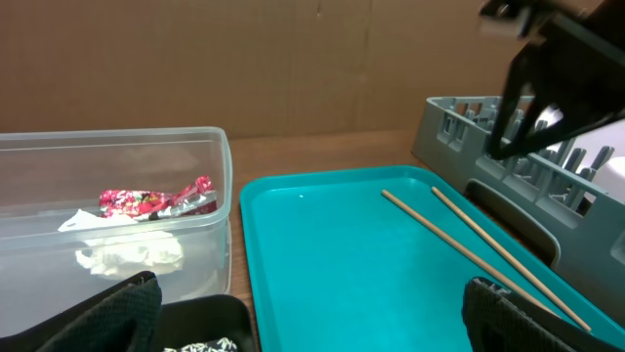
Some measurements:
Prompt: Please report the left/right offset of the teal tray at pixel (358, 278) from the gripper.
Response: right 4.6 centimetres

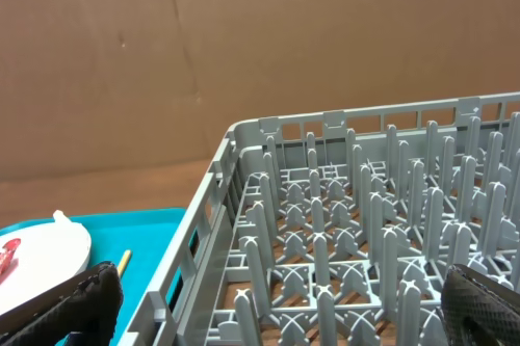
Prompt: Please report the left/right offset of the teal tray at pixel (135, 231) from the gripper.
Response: left 19.4 centimetres

